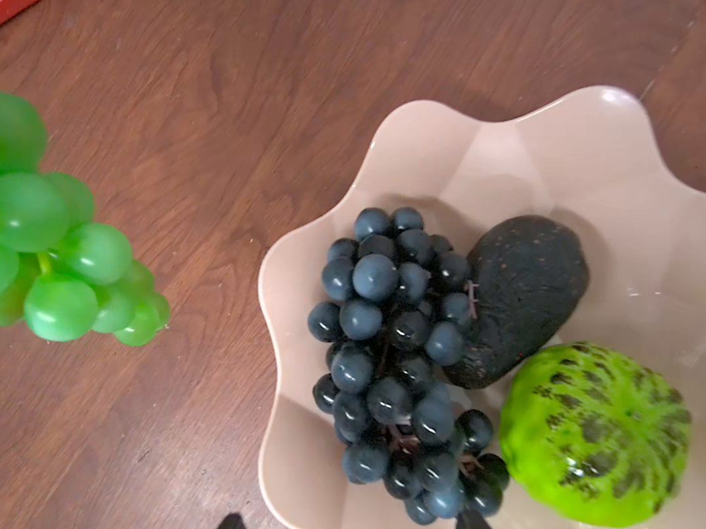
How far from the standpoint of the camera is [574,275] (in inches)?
7.69

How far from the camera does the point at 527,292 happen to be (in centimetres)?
19.5

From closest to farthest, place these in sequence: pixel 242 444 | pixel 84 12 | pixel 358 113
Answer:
1. pixel 242 444
2. pixel 358 113
3. pixel 84 12

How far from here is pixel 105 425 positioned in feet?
0.89

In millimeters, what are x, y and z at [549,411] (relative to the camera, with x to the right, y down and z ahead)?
(81, 57, 176)

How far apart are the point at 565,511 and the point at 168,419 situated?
22.1 centimetres

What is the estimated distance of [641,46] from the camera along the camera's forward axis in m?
0.28

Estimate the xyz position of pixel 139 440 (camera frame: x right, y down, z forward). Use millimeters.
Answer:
(-131, 101, 266)

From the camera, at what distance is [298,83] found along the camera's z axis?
0.30m

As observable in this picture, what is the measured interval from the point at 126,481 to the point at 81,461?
0.105ft

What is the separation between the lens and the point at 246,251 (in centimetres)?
28.1

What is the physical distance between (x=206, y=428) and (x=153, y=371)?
48 millimetres

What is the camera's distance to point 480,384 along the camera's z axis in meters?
0.21

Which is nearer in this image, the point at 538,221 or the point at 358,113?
the point at 538,221

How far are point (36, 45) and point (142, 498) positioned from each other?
30.2 cm

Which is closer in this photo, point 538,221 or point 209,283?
point 538,221

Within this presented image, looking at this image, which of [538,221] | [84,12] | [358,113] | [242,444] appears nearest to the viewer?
[538,221]

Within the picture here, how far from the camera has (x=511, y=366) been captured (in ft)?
0.69

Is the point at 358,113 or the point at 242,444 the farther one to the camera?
the point at 358,113

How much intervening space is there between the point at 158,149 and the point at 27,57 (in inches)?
4.89

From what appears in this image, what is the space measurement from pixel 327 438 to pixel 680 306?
18.8 centimetres

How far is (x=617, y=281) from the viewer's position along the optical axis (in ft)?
0.75

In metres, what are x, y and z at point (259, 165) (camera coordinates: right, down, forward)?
(-0.061, -0.059, 0.291)
